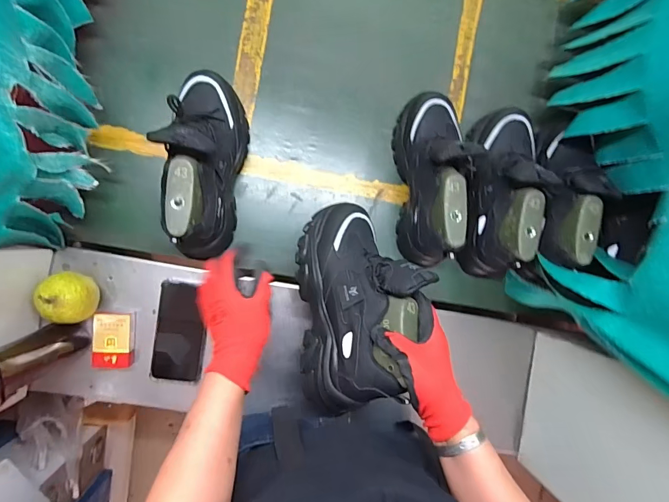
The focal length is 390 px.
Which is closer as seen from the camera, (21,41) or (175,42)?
(21,41)

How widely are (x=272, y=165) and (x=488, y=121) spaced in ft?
1.304

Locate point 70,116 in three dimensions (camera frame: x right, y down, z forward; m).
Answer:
(-0.384, -0.197, 0.576)

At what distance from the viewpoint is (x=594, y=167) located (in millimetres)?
646

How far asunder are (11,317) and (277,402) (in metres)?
0.433

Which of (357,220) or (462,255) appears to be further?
(462,255)

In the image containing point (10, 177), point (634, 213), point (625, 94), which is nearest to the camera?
point (10, 177)

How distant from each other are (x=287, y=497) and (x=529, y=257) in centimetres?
50.0

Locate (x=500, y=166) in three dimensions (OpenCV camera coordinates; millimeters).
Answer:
(283, -144, 668)

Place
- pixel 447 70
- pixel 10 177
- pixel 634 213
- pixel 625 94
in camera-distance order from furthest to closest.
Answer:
pixel 447 70, pixel 634 213, pixel 625 94, pixel 10 177

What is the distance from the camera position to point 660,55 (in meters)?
0.531

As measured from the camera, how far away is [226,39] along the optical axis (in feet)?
2.377

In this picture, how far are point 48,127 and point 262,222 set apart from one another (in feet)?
1.088

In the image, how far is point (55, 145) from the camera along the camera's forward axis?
0.581 m

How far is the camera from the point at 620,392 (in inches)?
21.49

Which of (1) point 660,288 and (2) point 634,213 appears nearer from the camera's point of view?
(1) point 660,288

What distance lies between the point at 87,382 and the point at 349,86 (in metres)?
0.691

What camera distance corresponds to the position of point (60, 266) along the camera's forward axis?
25.22 inches

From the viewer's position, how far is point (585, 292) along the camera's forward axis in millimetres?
604

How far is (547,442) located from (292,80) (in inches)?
30.06

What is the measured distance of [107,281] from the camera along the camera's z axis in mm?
655

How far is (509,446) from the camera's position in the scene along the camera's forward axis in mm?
737

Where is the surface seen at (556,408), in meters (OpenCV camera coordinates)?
(0.362, 0.256, 0.637)
